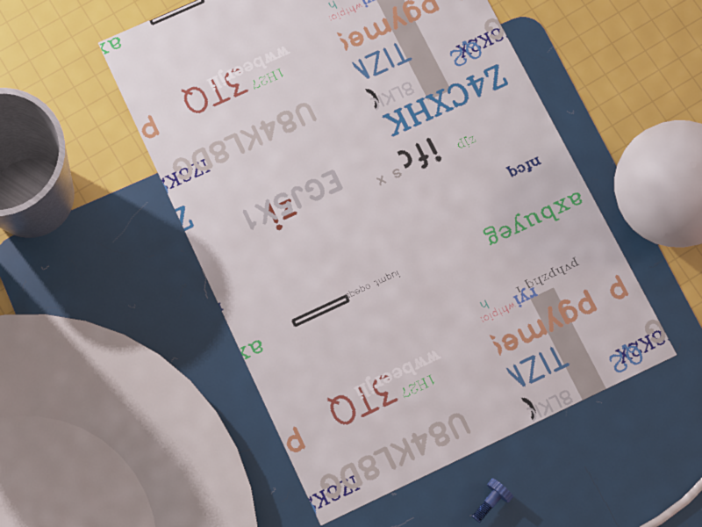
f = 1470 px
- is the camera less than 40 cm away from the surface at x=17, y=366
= no
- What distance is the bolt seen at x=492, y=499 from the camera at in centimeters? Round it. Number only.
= 76
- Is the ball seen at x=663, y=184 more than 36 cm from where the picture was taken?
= yes
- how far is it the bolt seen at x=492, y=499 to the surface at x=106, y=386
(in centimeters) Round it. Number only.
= 21
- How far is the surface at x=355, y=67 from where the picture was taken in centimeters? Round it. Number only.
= 83
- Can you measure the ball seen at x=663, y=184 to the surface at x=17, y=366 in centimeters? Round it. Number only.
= 35
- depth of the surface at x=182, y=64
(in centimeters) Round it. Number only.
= 83
